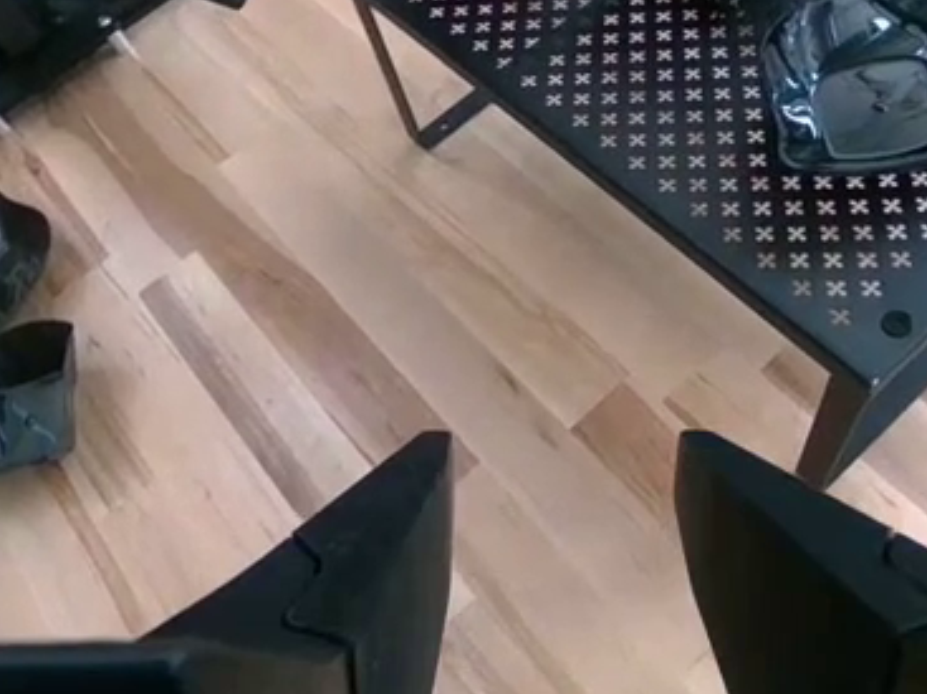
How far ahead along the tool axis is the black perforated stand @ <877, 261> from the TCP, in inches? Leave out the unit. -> 7.0
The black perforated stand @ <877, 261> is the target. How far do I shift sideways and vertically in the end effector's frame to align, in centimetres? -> 12.1 to the right, then 2.5 down
